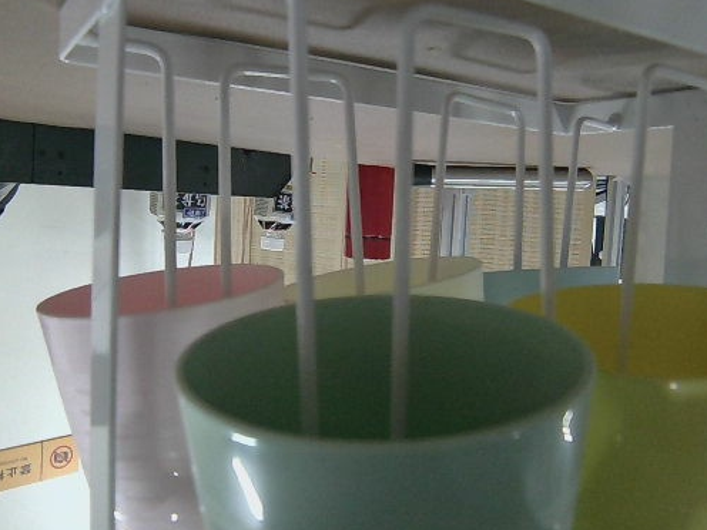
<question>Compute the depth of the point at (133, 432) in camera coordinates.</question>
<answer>17.8 cm.</answer>
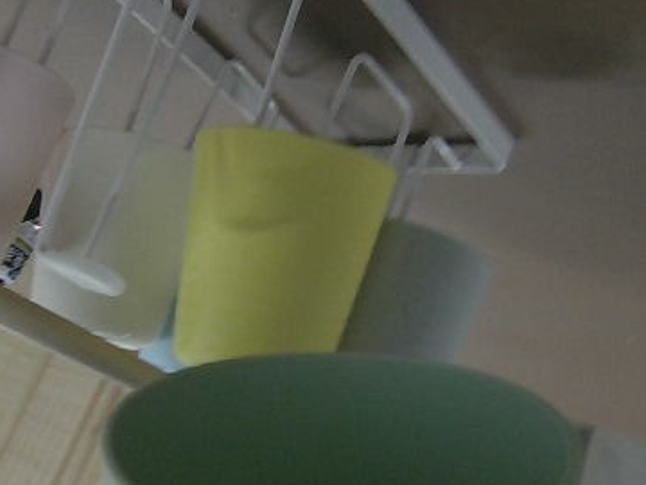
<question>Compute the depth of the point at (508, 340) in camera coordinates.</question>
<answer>70.3 cm.</answer>
